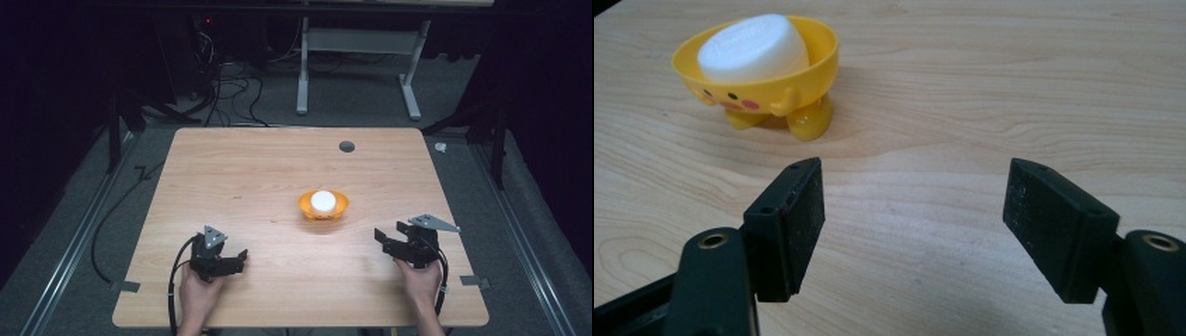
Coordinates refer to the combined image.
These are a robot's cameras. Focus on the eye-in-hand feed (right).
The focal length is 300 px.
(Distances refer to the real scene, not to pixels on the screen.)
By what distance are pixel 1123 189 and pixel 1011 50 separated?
13.2 centimetres

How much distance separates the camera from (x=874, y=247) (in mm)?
158

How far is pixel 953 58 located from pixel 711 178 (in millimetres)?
201

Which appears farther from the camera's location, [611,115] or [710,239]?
[611,115]

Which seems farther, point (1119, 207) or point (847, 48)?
point (847, 48)

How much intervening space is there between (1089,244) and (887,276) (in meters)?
0.098

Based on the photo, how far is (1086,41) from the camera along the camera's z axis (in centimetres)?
22.6

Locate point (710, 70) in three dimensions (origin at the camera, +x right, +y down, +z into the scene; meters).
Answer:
(-0.105, -0.057, 0.178)

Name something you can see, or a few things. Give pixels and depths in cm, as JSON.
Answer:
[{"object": "bowl", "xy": [770, 95], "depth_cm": 17.2}]

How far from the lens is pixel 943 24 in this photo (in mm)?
275

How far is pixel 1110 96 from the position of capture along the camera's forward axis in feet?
0.623

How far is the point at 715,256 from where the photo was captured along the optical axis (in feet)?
0.199

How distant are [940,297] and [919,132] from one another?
103mm

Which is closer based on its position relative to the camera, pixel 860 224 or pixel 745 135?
pixel 860 224

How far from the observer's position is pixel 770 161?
208 millimetres

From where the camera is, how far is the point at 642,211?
20.2cm

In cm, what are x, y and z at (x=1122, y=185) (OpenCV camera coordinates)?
(11.9, 0.9, 15.4)

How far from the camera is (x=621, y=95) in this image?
30.3 centimetres
